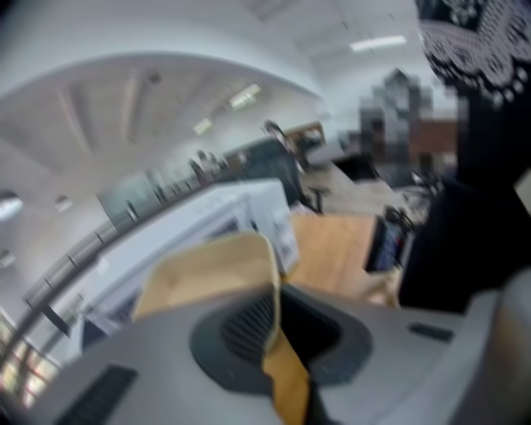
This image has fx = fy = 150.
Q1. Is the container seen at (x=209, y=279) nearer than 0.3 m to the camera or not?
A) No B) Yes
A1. B

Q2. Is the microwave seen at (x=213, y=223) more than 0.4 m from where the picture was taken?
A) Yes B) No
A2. B

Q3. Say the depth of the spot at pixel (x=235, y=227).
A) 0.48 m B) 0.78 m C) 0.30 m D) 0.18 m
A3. C

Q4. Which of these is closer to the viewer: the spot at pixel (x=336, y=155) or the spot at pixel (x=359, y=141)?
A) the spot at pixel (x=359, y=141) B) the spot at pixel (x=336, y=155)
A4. A

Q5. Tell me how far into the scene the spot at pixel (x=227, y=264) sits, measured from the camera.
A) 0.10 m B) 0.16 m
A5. B

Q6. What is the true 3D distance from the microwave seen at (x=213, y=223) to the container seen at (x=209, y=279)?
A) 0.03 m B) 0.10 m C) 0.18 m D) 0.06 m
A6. B

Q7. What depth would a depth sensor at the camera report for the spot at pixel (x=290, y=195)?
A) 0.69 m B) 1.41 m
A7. B

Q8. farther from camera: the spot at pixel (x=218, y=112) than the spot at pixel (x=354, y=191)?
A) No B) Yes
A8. B

